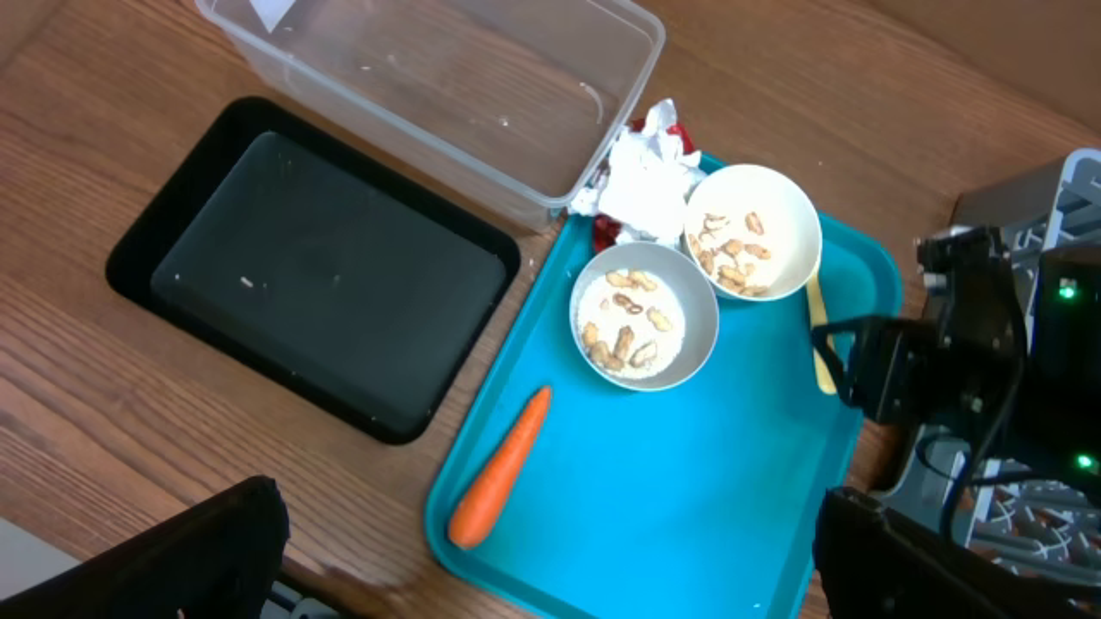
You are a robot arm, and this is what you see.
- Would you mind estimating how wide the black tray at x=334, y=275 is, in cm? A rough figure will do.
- Looks like 27 centimeters.
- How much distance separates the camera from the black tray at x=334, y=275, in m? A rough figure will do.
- It's 0.46 meters away.
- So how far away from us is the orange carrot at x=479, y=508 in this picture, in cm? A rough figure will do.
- About 42 centimeters.
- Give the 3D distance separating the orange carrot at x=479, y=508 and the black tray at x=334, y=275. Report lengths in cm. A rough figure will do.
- About 22 centimeters.
